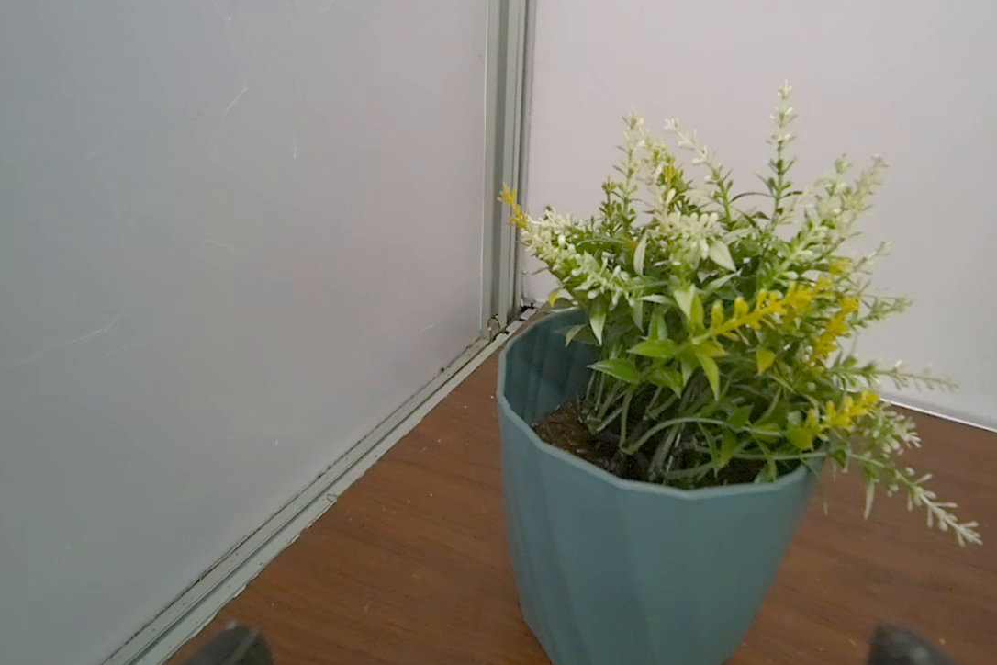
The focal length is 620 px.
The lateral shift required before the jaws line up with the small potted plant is 0.026 meters right.
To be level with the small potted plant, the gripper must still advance 0.088 meters.
